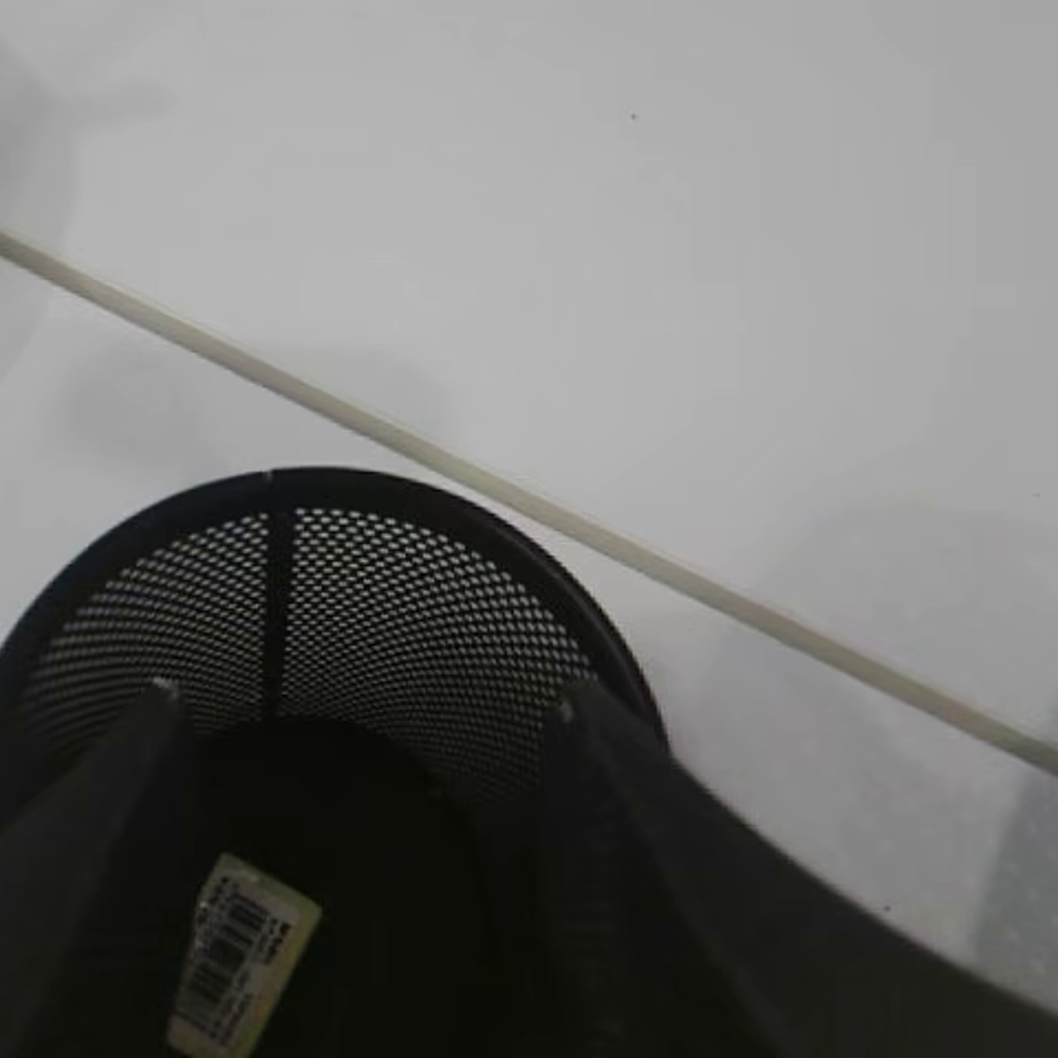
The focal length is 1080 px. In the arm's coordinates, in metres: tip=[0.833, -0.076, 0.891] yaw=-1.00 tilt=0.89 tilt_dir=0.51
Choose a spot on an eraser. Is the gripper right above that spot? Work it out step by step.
Eraser: pixel (234, 979)
Where the gripper would land: (314, 851)
Error right in the picture: about -0.015 m
Error up in the picture: about -0.023 m
Picture right, in the arm's axes = (cos(yaw), sin(yaw)) = (cos(-1.00), sin(-1.00)) = (0.540, -0.841)
Picture up, in the arm's axes = (-sin(yaw), cos(yaw)) = (0.841, 0.540)
Move = error right * picture right + error up * picture up = -0.015 * (0.540, -0.841) + (-0.023) * (0.841, 0.540) = (-0.027, 0.000) m
Target = tip + move = (0.833, -0.076) + (-0.027, 0.000) = (0.806, -0.076) m
Length of the move = sqrt((-0.027)^2 + 0.000^2) = 0.027 m
Lined up (within 0.02 m)? 0.027 >= 0.02, so no
